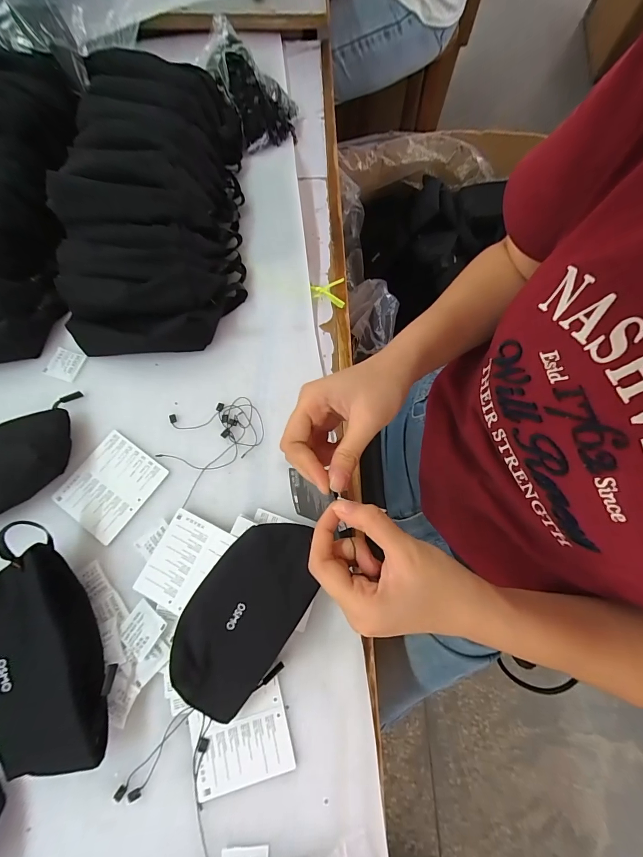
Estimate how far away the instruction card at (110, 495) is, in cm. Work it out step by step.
Opposite edges: (143, 450), (78, 524)
True size: about 11.3 cm
Apparent size = sqrt((143 - 78)^2 + (524 - 450)^2) = 98 px
Focal length: about 340 px
Distance = focal length * true size / apparent size = 340 * 11.3 / 98 = 39.2 cm
